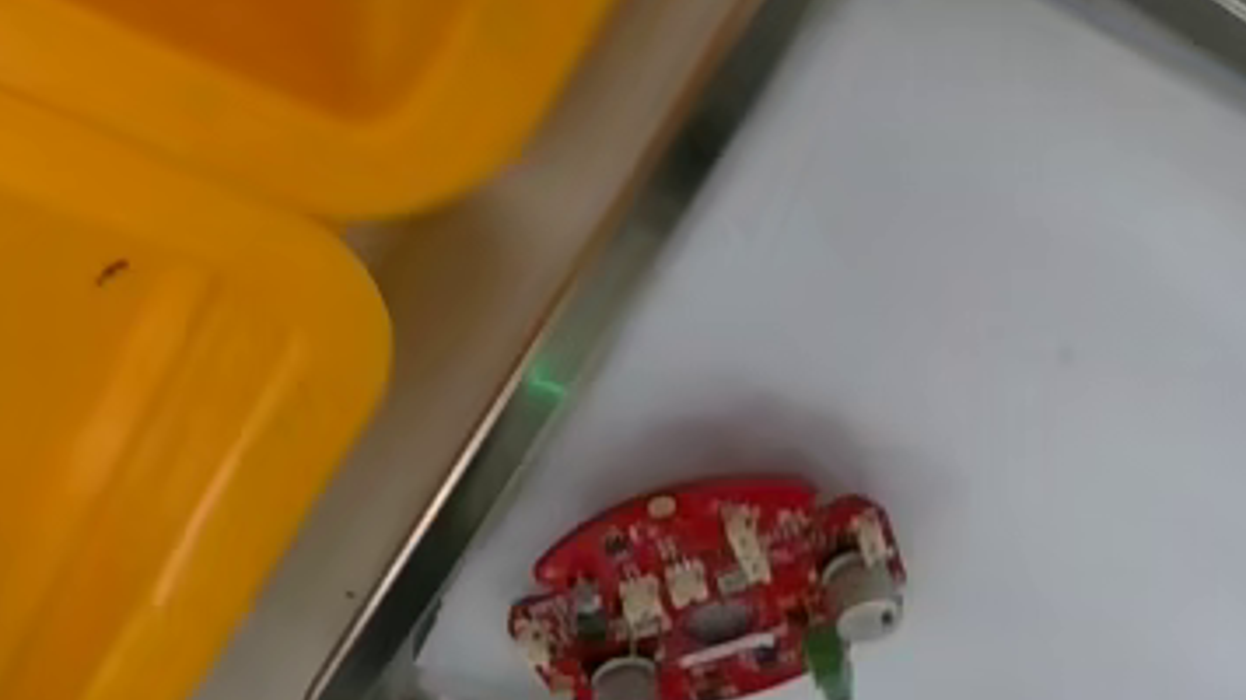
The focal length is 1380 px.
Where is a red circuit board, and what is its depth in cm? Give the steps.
Location: (715, 593)
Edge pixels: (517, 638), (894, 544)
Apparent size = √((894 − 517)² + (638 − 544)²) = 389 px
True size ≈ 8.9 cm
Depth = focal length × true size ÷ apparent size = 1380 × 8.9 ÷ 389 = 31.6 cm
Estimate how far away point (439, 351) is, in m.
0.29
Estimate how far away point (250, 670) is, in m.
0.32
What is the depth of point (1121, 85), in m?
0.28
